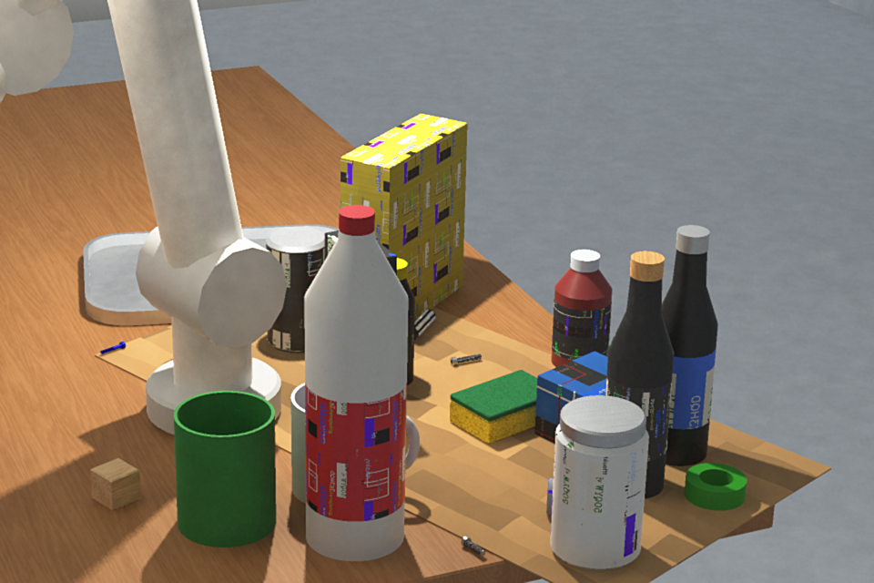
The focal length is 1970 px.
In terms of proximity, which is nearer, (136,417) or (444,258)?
(136,417)

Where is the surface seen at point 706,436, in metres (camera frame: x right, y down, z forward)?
(0.259, 0.140, 1.898)

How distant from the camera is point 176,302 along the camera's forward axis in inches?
74.13

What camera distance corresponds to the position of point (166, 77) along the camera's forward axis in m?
1.77

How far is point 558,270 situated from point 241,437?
9.687 ft

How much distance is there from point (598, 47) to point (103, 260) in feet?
13.54

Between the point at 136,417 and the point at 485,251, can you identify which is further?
the point at 485,251

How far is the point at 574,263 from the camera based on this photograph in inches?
80.56

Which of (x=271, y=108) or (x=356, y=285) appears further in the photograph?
(x=271, y=108)

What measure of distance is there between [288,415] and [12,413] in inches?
10.82

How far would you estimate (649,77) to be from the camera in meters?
6.00

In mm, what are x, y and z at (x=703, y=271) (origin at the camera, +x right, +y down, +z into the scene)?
(247, -18, 1834)

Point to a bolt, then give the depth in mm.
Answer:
(472,546), 1743 mm

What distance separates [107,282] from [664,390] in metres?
0.75

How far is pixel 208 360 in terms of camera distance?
1912 mm

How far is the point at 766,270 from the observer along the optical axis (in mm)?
4644

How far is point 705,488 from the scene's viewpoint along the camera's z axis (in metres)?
1.82

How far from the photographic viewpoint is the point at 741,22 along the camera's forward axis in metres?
6.59
